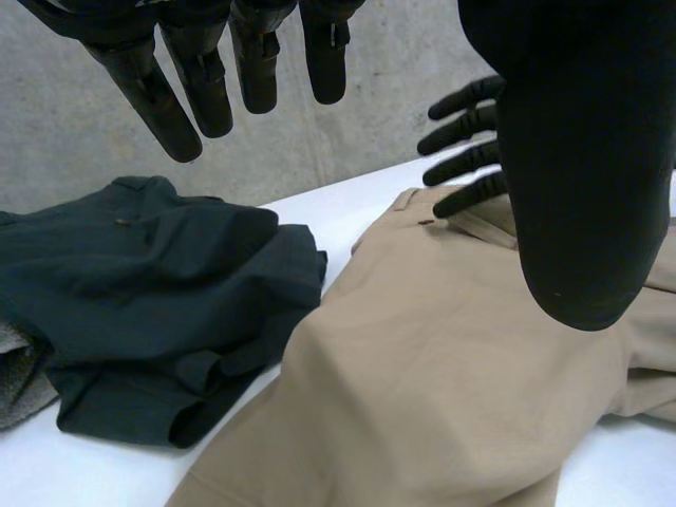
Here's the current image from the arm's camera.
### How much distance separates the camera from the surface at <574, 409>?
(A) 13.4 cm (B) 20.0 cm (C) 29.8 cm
(B) 20.0 cm

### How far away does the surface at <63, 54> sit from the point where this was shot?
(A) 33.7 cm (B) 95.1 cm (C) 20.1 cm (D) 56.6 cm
(D) 56.6 cm

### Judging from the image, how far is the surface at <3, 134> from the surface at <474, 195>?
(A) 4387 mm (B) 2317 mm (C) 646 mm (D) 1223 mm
(C) 646 mm

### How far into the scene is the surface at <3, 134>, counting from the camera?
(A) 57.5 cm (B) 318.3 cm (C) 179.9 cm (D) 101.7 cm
(A) 57.5 cm

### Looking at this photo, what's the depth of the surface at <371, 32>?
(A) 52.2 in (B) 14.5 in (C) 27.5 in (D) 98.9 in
(C) 27.5 in

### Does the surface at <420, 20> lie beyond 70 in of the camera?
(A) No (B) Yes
(A) No

